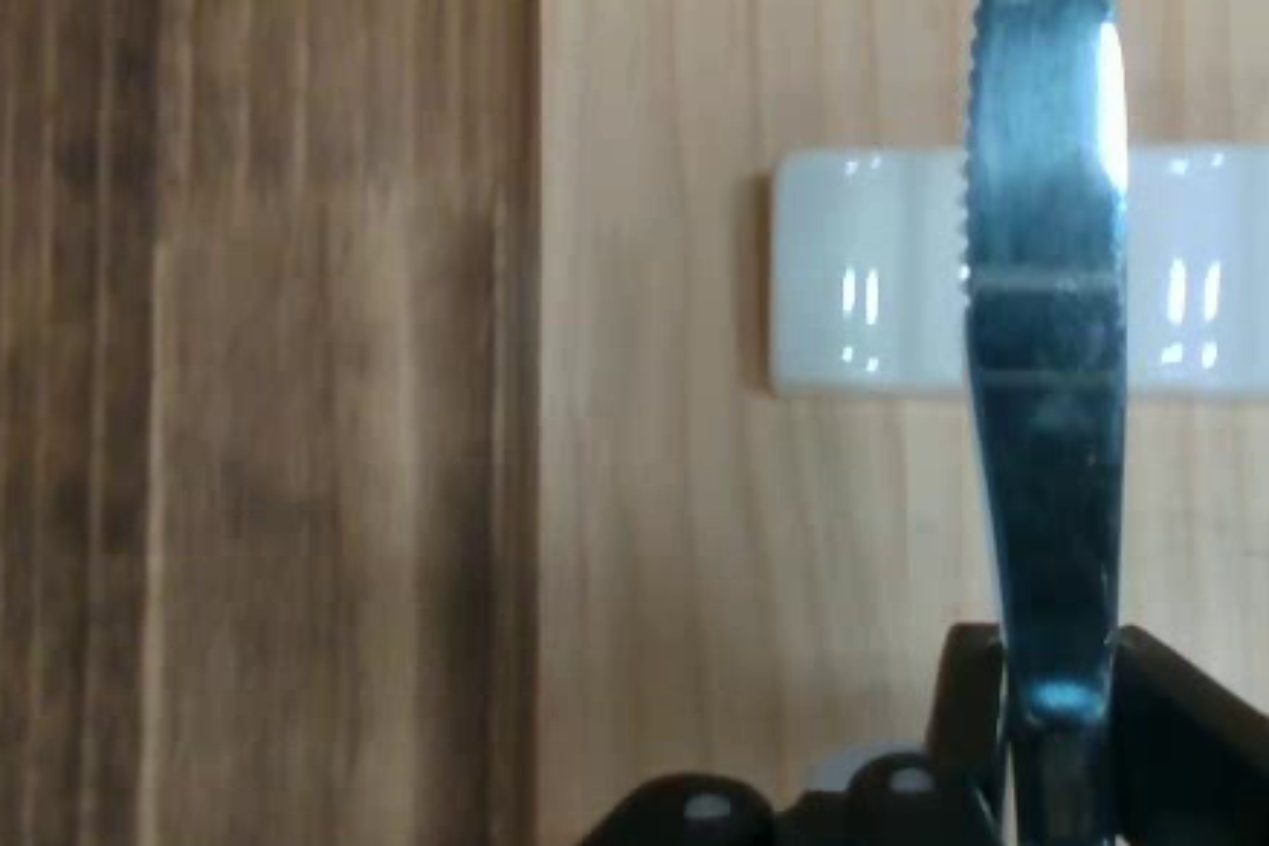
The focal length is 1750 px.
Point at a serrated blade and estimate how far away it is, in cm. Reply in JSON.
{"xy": [1047, 250], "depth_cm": 14.7}
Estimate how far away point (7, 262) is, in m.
0.243
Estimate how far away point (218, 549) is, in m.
0.233
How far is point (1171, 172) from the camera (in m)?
0.306
